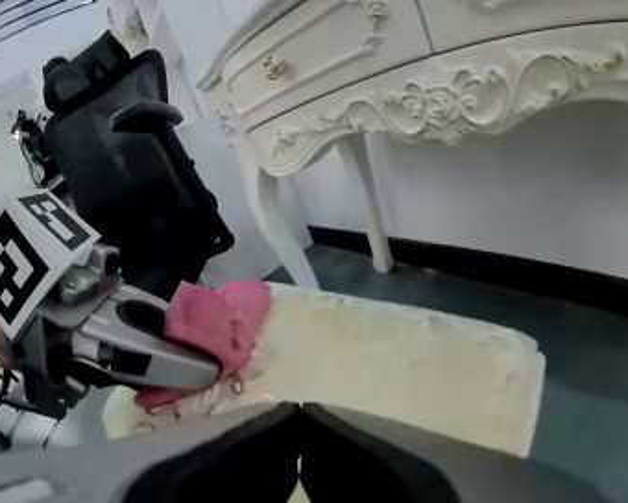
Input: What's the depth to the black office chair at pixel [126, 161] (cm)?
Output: Maybe 79.6 cm.
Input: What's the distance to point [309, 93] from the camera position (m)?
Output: Looks like 0.361 m.
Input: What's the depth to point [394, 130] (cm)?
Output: Close to 31.4 cm.
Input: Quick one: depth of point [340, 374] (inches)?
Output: Maybe 7.2 in.
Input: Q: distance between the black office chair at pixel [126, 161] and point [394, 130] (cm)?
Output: Looks like 87.4 cm.
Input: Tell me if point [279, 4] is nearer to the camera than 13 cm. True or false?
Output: False.
